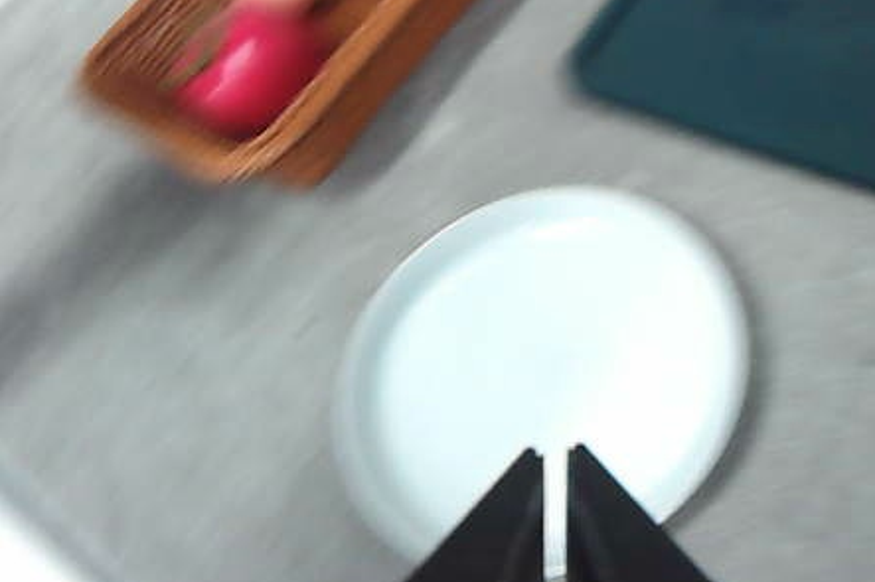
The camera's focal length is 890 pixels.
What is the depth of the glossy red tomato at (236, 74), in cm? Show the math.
Real size ≈ 8.1 cm
Endpoints: (196, 115), (295, 16)
Size in pixels = √((295 − 196)² + (115 − 16)²) = 140 px
Depth = focal length × real size ÷ size in pixels = 890 × 8.1 ÷ 140 = 51.5 cm
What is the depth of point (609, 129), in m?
0.47
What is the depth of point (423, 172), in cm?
49.6
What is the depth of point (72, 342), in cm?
51.7
